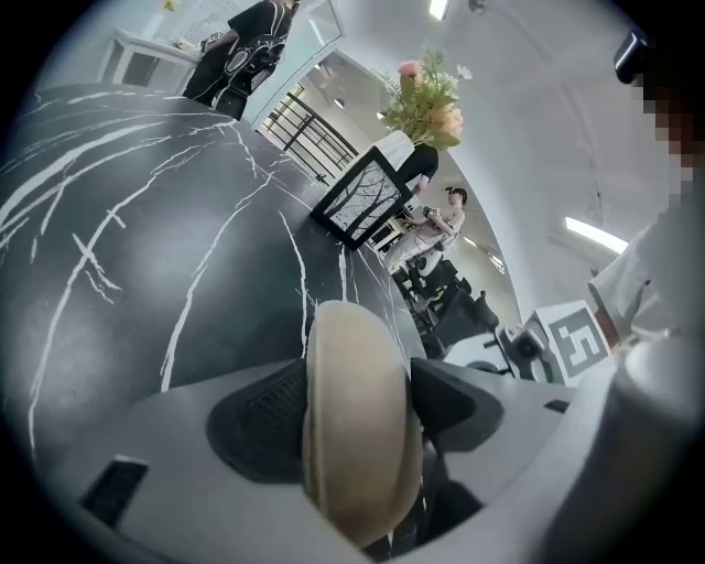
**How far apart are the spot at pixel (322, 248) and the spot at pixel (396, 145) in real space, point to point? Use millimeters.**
222

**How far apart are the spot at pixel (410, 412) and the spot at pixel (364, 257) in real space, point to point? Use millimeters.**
306

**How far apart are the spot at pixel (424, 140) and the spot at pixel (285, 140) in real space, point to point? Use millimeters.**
3749

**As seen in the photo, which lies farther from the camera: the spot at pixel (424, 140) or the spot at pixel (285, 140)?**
spot at pixel (285, 140)

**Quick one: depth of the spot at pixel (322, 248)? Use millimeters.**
239

